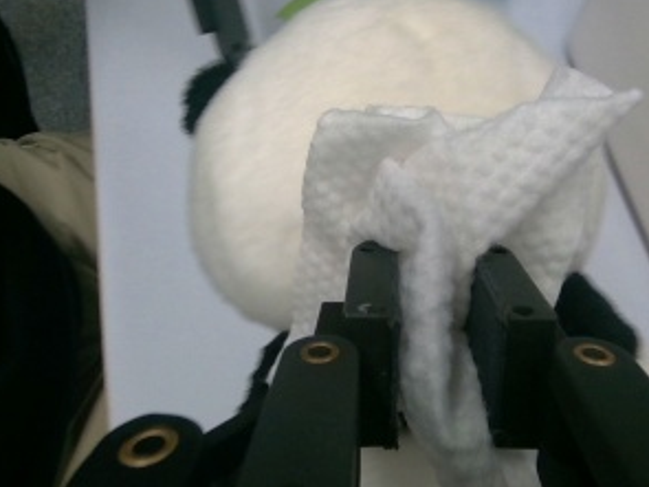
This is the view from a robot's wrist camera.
Given 2.1 inches, is the crumpled white wet wipe near (x=465, y=184) nearer the camera than that? Return a boolean.
=> false
Given the spot at (x=350, y=100) and the spot at (x=108, y=351), return the one farther from the camera.
=> spot at (x=108, y=351)
Work out how far the panda near (x=267, y=175) is from the camera's viewpoint. Answer in inches.
=> 6
Range to the spot at (x=304, y=111), in inches?
=> 6
Find how much deeper the spot at (x=95, y=18) is than the spot at (x=606, y=120) in this image. Answer in inches.
=> 10
The spot at (x=606, y=120) and the panda near (x=267, y=175): distance, in inches?
=> 4
